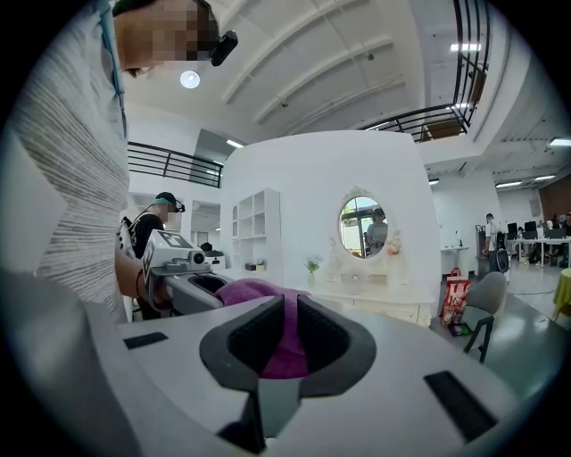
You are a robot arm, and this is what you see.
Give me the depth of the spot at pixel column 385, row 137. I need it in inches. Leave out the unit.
38.7
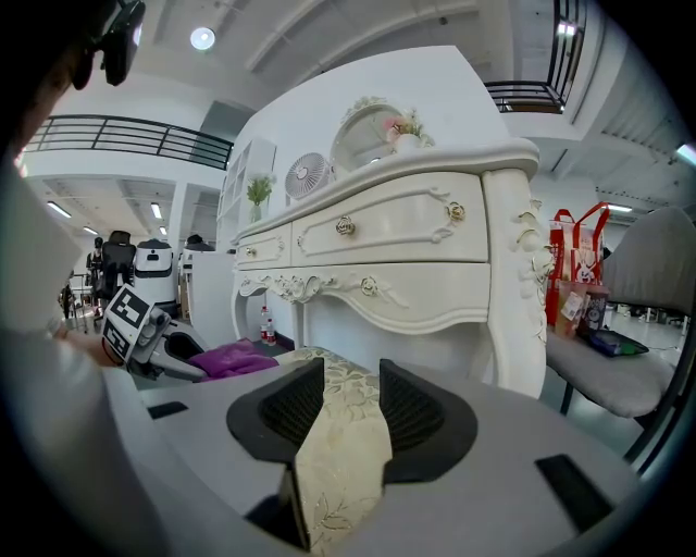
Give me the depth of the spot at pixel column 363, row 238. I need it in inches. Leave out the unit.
10.0
